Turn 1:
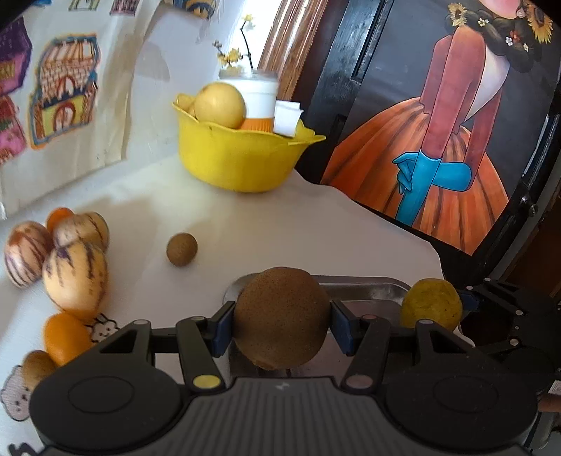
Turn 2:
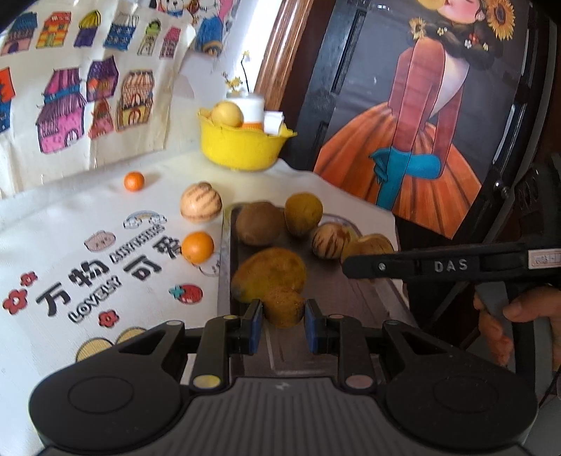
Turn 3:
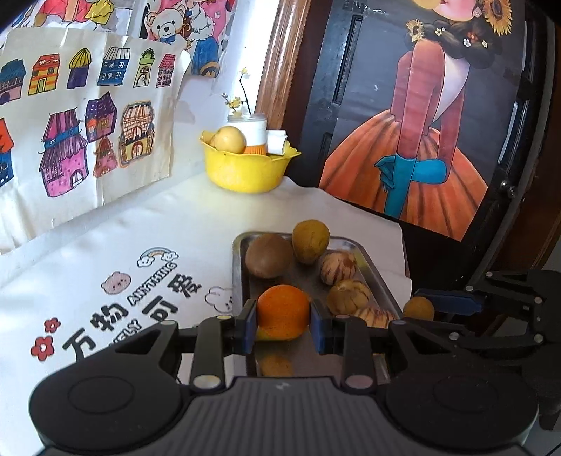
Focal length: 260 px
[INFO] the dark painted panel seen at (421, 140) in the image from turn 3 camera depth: 70.1 centimetres
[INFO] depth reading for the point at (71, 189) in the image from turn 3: 26.3 centimetres
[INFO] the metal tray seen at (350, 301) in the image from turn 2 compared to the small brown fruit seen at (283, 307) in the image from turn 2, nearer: the small brown fruit
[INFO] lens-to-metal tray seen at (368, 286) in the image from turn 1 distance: 24.7 centimetres
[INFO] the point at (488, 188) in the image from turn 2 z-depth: 71.4 centimetres
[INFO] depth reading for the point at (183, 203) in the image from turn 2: 30.1 centimetres
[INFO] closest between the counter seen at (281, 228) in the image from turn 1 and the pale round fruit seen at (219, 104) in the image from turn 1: the pale round fruit
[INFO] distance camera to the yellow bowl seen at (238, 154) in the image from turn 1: 27.6 centimetres
